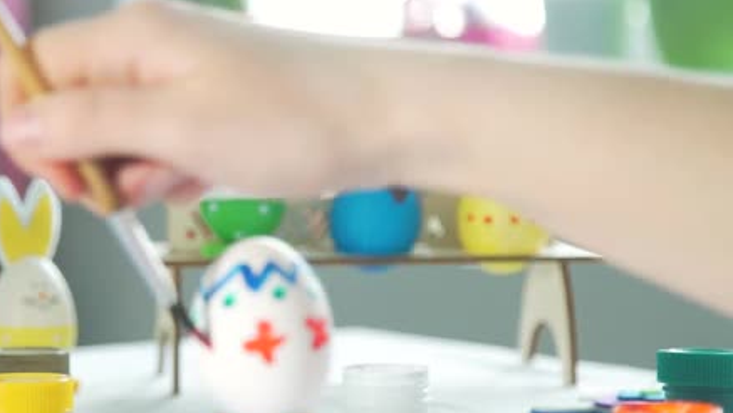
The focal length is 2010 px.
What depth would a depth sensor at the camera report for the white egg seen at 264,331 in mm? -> 623 mm
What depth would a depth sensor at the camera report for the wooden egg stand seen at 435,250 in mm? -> 1016 mm
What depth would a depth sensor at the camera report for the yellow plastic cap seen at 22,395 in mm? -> 707 mm
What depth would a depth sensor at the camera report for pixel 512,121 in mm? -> 585 mm
